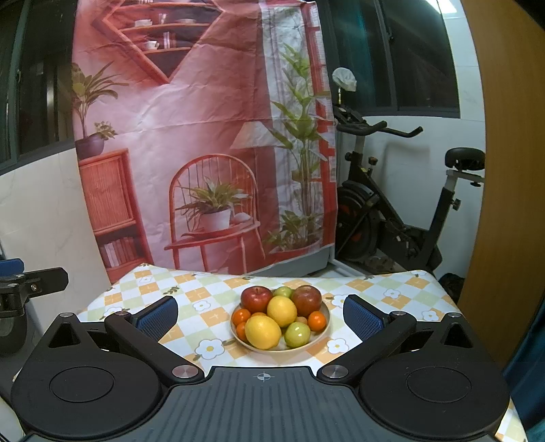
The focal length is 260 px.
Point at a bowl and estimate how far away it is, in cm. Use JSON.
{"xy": [281, 349], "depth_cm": 42.0}
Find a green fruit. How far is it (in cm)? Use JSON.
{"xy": [298, 333], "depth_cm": 40.4}
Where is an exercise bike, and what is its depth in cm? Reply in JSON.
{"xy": [370, 224], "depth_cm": 133.8}
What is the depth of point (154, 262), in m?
1.008
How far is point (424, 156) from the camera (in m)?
1.175
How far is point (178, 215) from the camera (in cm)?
101.0
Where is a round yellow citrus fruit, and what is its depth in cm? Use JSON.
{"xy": [264, 333], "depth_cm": 39.5}
